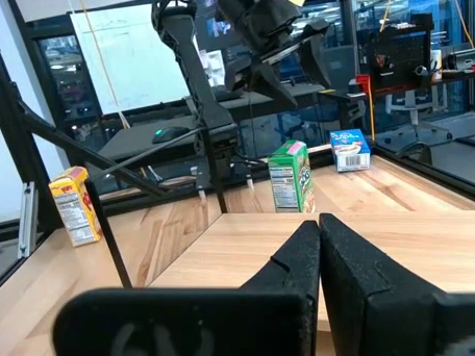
Question: The yellow box near <74, 206> should sit in the middle of the final image. Trimming is not allowed, only adding canvas: which side, left or right? Return JSON.
Answer: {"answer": "left"}

Question: Would the blue box near <349, 151> be on the left or right hand side of a person looking over the camera's shoulder? Return JSON.
Answer: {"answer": "right"}

